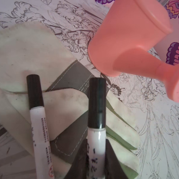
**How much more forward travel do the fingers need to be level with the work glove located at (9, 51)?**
I'd say 7.3 centimeters.

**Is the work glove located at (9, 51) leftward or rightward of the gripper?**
Looks like left.

